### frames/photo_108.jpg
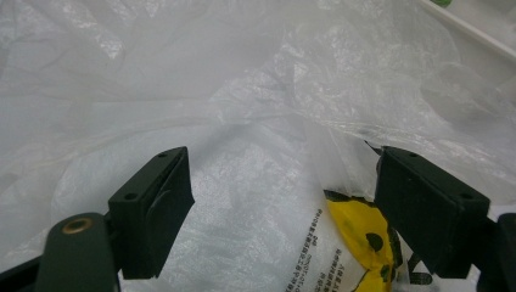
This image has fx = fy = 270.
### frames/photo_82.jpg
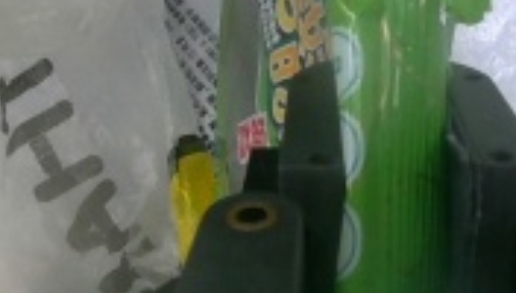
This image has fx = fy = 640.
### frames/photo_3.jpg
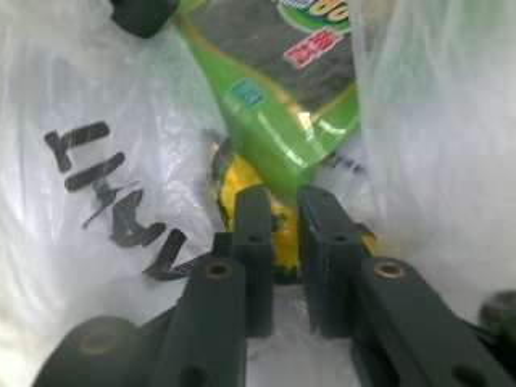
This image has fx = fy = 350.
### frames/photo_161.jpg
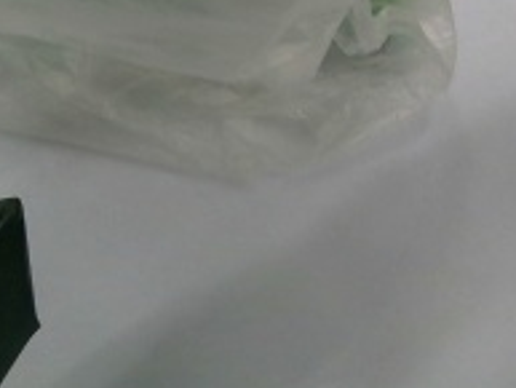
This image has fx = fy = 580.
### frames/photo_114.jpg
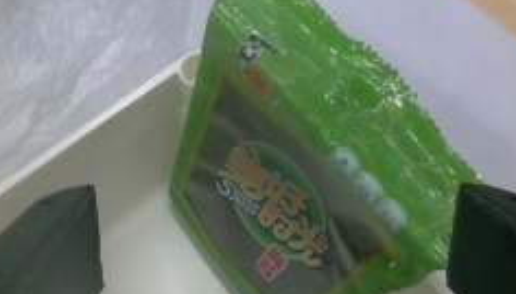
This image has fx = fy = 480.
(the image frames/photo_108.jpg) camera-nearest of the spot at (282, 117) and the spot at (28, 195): the spot at (28, 195)
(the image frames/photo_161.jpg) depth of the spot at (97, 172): 15.8 centimetres
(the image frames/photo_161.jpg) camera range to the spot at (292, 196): 16.2 centimetres
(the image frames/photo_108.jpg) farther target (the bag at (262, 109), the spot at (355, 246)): the bag at (262, 109)
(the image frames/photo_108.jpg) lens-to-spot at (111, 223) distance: 6.6 centimetres
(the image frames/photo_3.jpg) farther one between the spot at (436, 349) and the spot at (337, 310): the spot at (337, 310)
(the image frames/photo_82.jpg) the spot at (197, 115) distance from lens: 21.2 centimetres
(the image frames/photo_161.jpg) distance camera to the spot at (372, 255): 15.6 centimetres
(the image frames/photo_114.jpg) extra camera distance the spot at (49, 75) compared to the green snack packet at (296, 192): 14.3 centimetres
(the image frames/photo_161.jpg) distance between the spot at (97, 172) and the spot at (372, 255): 7.8 centimetres
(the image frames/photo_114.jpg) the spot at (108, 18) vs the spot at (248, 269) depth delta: 12.2 centimetres
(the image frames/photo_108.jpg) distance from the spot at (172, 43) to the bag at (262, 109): 10.3 centimetres
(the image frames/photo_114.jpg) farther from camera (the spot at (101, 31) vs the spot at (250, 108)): the spot at (101, 31)
